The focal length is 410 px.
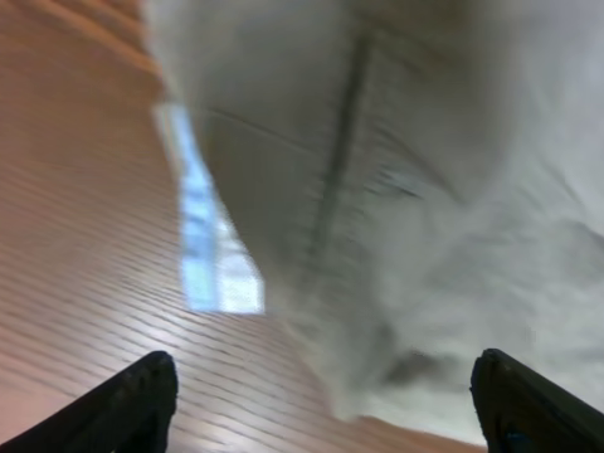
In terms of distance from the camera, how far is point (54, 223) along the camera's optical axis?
0.22 metres

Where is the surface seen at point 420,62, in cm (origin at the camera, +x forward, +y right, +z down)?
(22.5, 6.7, -9.2)

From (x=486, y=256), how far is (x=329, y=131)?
123 mm

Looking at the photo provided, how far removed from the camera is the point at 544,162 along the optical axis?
0.789ft

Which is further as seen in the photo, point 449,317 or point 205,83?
point 449,317

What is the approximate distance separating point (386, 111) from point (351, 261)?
8.7 cm

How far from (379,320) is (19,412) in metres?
0.20

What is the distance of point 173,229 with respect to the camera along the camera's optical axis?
0.22 metres

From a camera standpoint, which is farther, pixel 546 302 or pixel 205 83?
pixel 546 302

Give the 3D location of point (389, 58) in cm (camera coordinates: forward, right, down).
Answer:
(22.3, 4.8, -9.3)

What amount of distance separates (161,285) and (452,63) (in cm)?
20.4

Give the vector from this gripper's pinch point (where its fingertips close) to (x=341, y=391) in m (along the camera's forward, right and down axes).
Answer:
(0.151, 0.019, 0.066)

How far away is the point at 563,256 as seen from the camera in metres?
0.25

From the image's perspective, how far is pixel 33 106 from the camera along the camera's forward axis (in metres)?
0.21

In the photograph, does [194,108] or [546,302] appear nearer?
[194,108]

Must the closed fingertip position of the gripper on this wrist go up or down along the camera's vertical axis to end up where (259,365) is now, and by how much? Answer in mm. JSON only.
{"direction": "down", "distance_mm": 47}

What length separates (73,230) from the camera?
0.716 feet

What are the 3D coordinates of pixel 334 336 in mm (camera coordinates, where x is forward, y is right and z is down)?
(241, 19, 65)

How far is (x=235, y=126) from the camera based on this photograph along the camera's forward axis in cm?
22.0

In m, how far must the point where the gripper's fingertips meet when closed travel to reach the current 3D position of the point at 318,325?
0.15

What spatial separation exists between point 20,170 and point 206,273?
10.5 centimetres

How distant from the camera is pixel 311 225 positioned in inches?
9.09

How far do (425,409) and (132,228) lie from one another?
206 millimetres

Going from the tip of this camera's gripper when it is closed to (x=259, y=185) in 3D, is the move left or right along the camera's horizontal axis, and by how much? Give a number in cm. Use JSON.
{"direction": "left", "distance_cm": 2.8}

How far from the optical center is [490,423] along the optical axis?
8.5 centimetres
